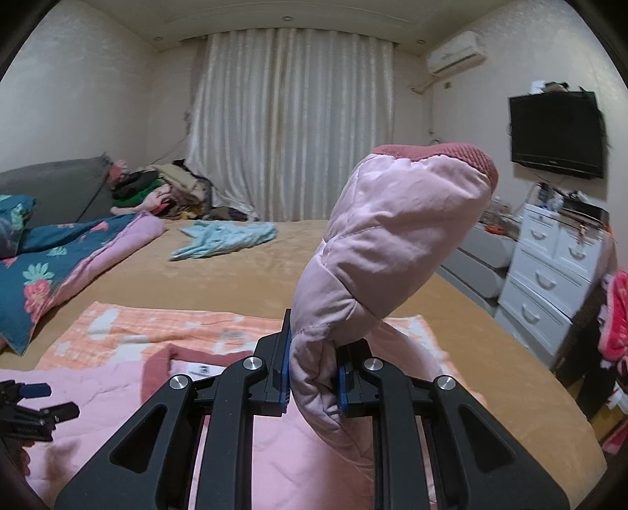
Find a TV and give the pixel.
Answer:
(557,133)

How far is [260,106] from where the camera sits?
7.096ft

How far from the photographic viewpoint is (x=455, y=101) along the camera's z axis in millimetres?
1750

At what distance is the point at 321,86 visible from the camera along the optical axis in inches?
84.91

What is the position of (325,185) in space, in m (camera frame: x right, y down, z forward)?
(0.144, -0.798, 2.581)

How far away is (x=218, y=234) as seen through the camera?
3.620 ft

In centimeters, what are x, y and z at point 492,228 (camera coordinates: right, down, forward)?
(113.1, -18.2, 119.2)

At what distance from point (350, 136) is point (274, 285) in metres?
2.235

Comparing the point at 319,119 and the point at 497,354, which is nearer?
the point at 497,354

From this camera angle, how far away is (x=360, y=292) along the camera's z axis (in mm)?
79

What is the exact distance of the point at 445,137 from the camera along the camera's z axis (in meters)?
2.045

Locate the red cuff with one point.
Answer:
(451,151)

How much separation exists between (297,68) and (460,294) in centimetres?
266.3

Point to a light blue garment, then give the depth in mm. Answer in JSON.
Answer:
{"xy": [223, 239], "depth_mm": 1034}

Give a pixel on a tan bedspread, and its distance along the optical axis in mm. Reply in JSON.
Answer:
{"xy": [242, 274], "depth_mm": 822}

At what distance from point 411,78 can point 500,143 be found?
1626mm

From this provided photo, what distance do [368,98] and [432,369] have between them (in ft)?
9.456

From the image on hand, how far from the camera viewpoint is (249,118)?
2.201 meters

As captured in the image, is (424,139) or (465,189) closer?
(465,189)

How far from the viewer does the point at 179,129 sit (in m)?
2.226

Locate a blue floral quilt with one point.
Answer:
(51, 271)

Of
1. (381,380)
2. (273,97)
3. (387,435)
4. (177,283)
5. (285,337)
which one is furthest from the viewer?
(273,97)
